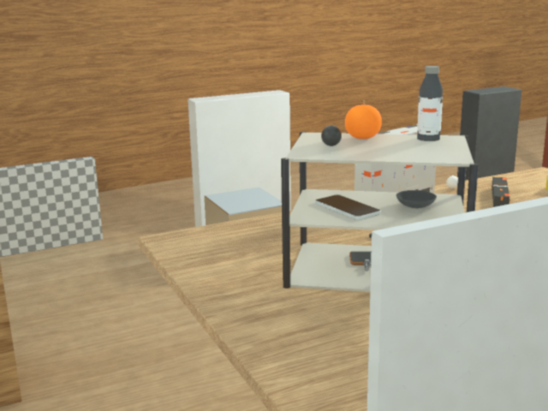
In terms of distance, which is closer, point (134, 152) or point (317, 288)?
point (317, 288)

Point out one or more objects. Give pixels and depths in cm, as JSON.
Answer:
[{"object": "bottle", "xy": [430, 106], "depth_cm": 149.4}, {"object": "ball", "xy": [331, 135], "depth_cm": 146.6}]

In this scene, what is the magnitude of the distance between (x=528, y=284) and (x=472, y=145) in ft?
9.566

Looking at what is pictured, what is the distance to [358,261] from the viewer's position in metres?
1.577

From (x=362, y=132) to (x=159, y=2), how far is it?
3.520 meters

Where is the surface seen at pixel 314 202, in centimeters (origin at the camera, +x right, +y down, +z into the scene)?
(9.3, -0.7, 157.3)

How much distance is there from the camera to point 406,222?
1436mm

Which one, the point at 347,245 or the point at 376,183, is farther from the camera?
the point at 376,183

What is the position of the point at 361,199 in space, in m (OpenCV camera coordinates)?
(0.202, -0.013, 1.584)

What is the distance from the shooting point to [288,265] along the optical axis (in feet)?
4.801

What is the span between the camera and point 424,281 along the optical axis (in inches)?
29.34

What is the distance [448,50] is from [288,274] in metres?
5.108

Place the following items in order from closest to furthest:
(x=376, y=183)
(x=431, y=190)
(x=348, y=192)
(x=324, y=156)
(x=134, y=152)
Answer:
(x=324, y=156), (x=348, y=192), (x=376, y=183), (x=431, y=190), (x=134, y=152)

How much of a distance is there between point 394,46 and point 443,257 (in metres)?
5.294

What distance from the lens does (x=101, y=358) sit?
2.696 m

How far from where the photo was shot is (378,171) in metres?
1.886

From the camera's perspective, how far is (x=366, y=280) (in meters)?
1.498

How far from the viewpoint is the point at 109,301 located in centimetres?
316.9
